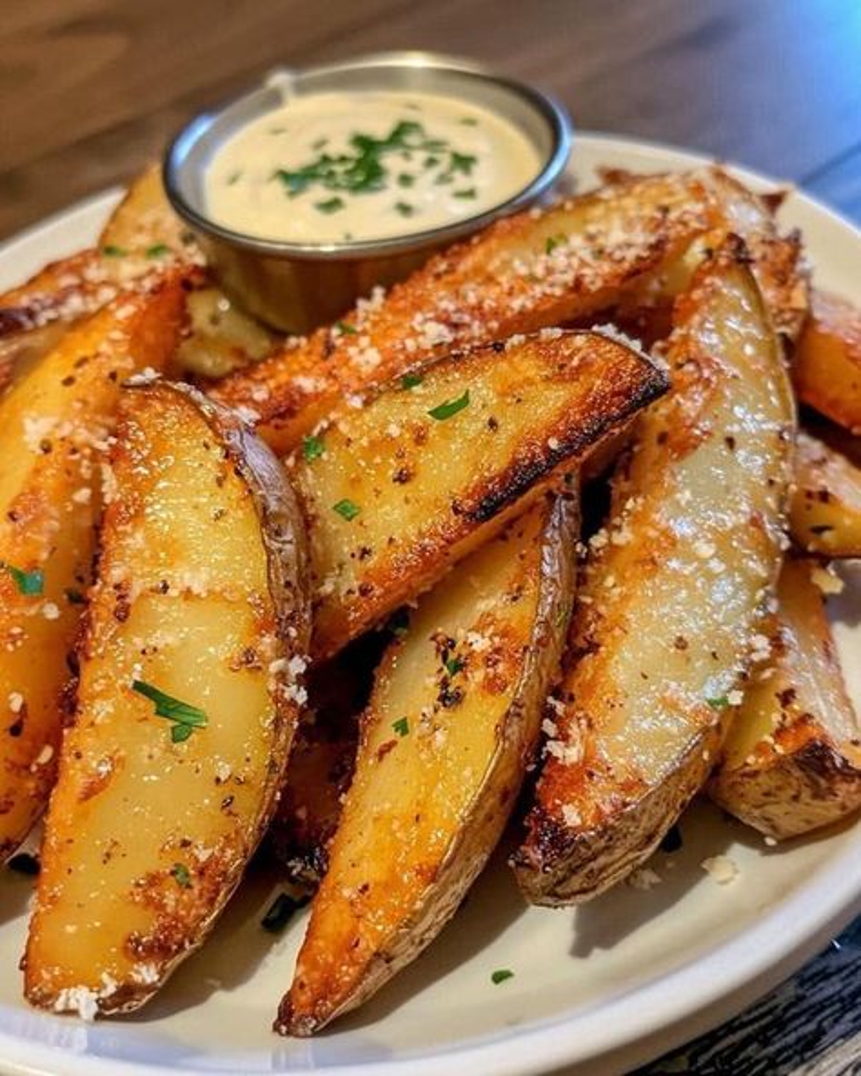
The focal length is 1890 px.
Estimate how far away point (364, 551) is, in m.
0.235
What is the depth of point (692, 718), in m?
0.221
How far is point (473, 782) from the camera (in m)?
0.217
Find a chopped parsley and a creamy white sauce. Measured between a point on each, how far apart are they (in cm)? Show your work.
Chopped parsley: at (173, 711), depth ≈ 22.3 cm
Creamy white sauce: at (366, 168), depth ≈ 31.3 cm
Difference across the image ≈ 8.4 cm
Depth difference = 31.3 - 22.3 = 9.0 cm
Distance = √(difference across the image² + depth difference²) = √(8.4² + 9.0²) = 12.3 cm
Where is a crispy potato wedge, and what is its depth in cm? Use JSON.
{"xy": [665, 597], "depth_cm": 22.9}
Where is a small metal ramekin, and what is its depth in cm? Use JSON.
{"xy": [349, 264], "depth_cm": 29.0}
